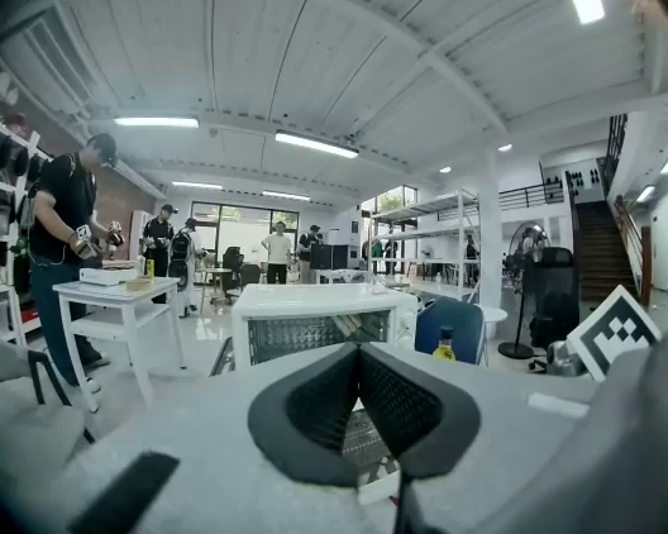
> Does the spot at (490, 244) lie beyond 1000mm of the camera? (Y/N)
Y
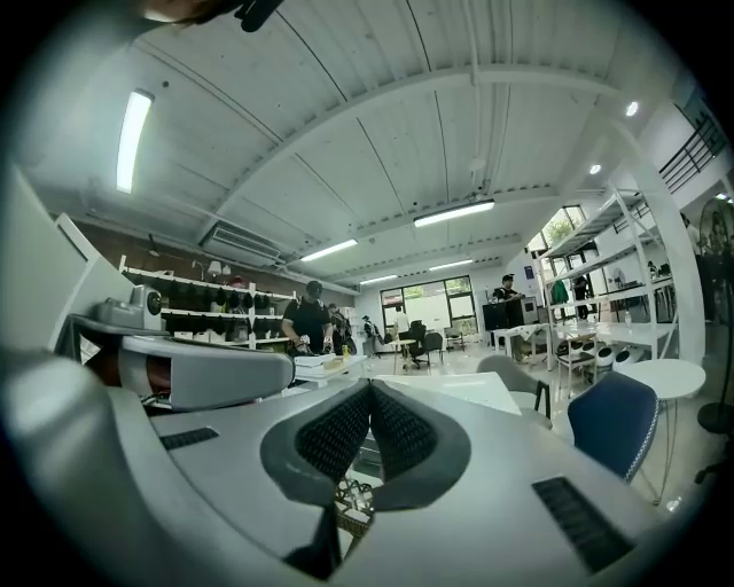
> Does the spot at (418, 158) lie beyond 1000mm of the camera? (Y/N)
Y
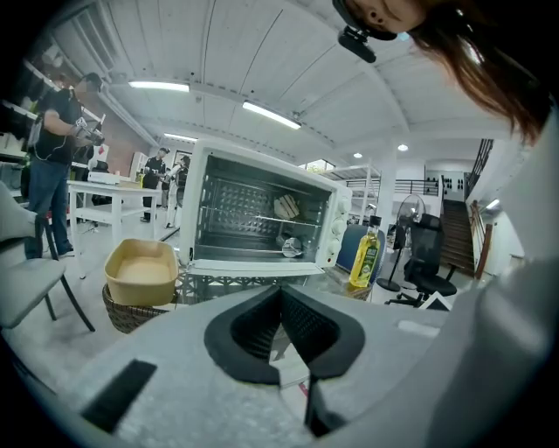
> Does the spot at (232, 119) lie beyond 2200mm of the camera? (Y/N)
Y
